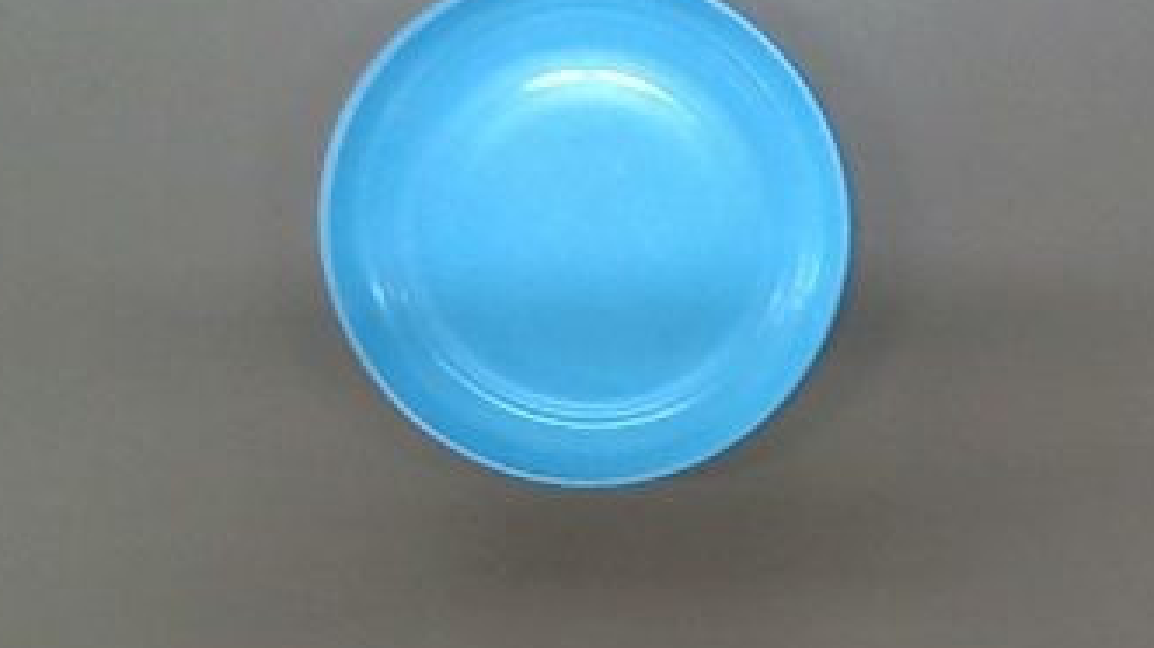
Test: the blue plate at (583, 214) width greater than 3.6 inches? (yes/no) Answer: yes
